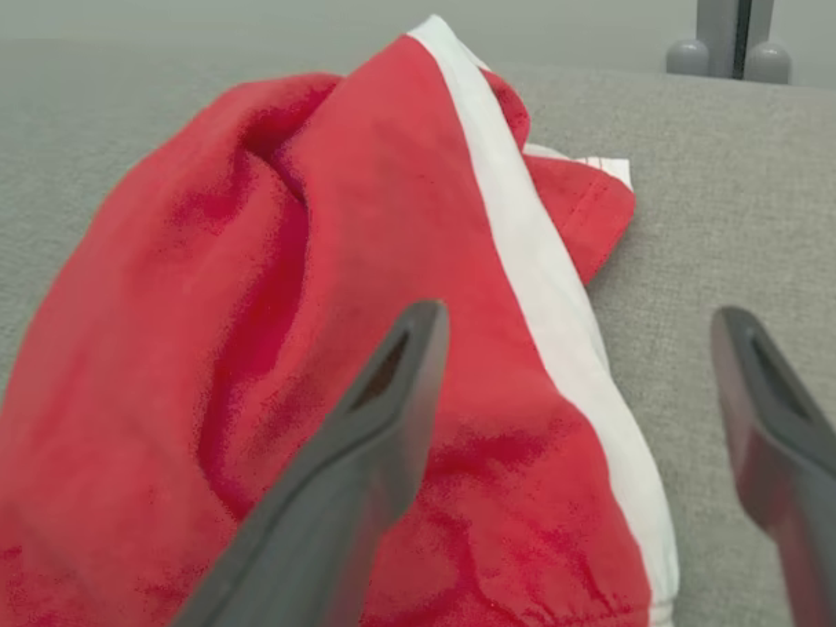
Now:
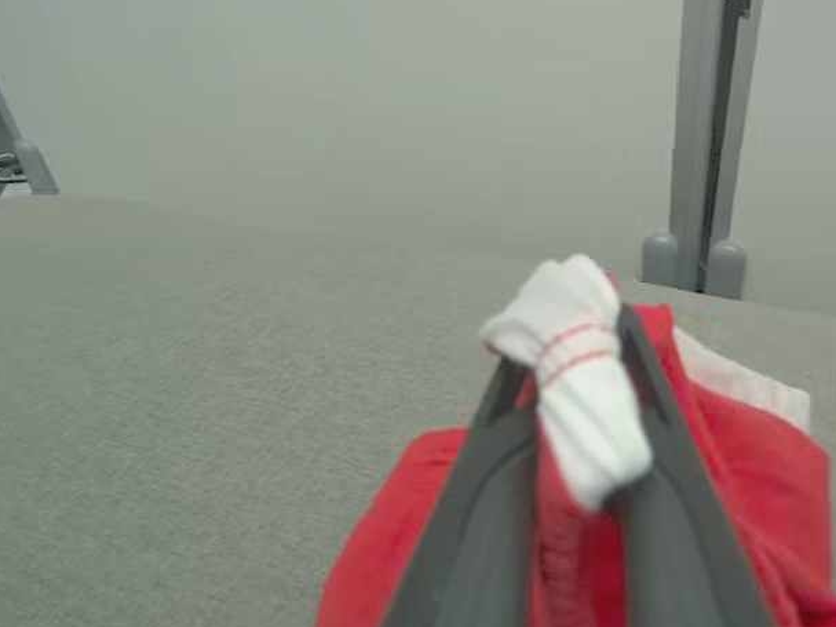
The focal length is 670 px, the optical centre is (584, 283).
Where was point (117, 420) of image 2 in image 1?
[7, 268]
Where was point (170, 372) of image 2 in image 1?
[76, 207]
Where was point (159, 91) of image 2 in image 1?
out of view
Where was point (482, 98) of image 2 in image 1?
out of view
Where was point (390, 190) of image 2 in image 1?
[363, 21]
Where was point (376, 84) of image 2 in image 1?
out of view
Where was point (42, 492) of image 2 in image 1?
out of view
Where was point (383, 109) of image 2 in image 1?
out of view
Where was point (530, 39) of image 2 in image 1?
out of view
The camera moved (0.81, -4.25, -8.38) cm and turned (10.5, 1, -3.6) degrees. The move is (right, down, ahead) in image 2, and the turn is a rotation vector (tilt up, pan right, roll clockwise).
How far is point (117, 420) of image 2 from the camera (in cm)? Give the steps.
Same point in image 1: (7, 268)
Lens distortion: too large to triangulate
Depth by eye ≈ 32.2 cm
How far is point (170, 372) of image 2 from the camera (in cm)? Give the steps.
Same point in image 1: (76, 207)
Lens distortion: too large to triangulate
Depth by eye ≈ 35.3 cm
